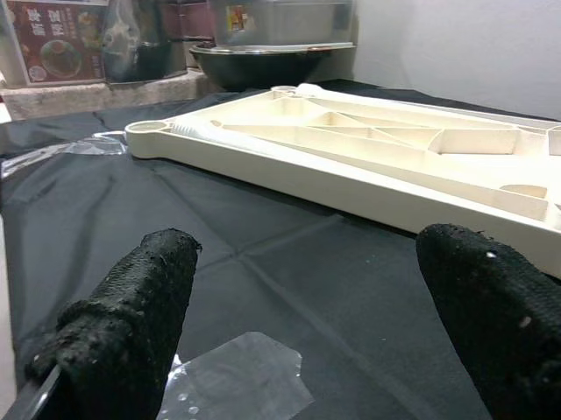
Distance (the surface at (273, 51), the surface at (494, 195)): 65.2 cm.
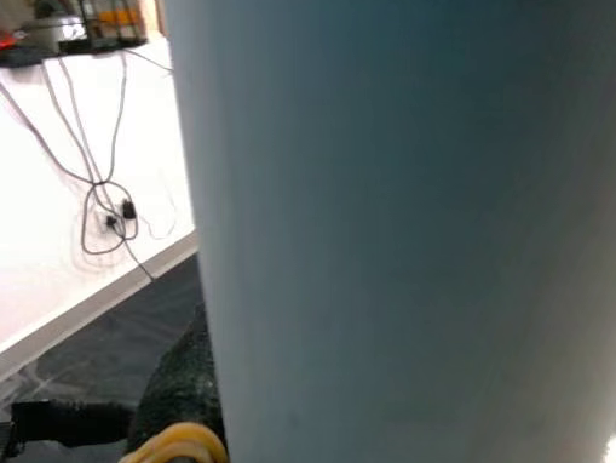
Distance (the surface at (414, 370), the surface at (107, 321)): 45.6 cm.
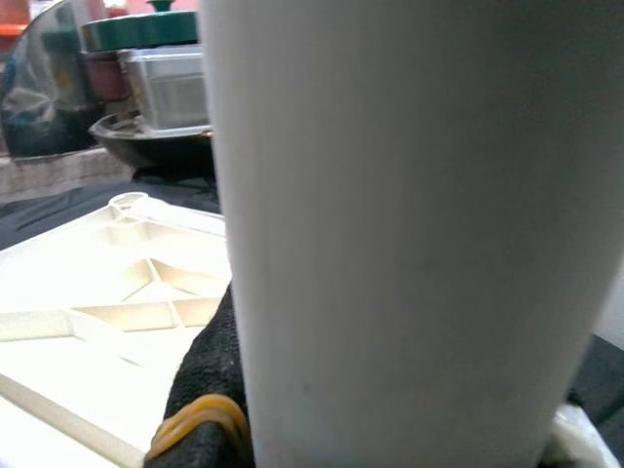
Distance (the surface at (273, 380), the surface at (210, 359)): 1.4 cm.
